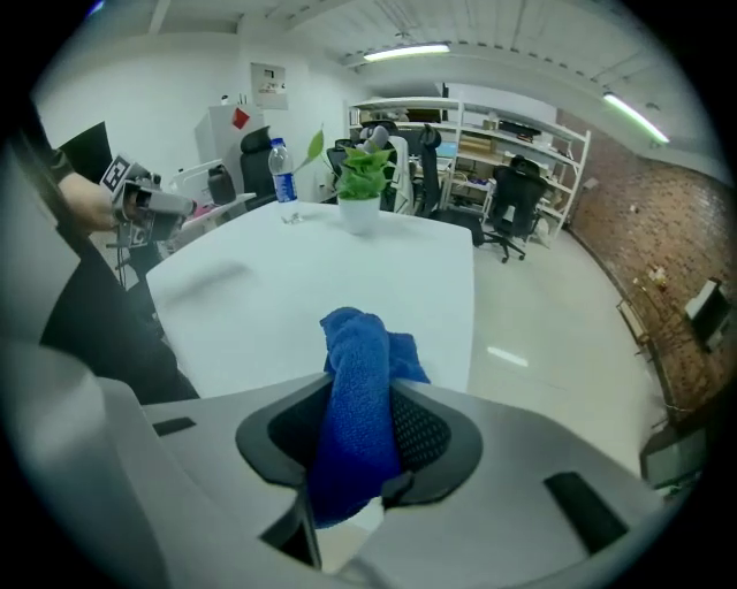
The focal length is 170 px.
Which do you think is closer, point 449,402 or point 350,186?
point 449,402

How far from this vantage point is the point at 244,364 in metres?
0.166

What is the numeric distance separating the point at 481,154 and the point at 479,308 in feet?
7.873

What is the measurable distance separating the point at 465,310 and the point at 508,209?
76.25 inches

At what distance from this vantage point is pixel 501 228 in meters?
1.512

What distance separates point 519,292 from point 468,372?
70.16 inches

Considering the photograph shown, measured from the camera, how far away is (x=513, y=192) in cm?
125.4

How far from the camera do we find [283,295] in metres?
0.252

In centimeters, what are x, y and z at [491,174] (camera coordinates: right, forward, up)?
(214.7, 229.1, 196.6)

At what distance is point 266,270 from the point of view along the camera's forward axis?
300 mm

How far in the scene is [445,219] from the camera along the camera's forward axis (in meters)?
1.141

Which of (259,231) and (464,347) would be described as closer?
(464,347)

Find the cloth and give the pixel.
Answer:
(358,374)

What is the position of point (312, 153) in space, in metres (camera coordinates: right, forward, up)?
(-0.100, 0.270, 0.253)

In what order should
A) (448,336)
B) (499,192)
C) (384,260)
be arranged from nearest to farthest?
(448,336), (384,260), (499,192)

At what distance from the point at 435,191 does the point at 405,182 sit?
0.266 m

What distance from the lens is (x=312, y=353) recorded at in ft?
0.597

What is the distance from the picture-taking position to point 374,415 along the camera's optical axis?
0.078 metres
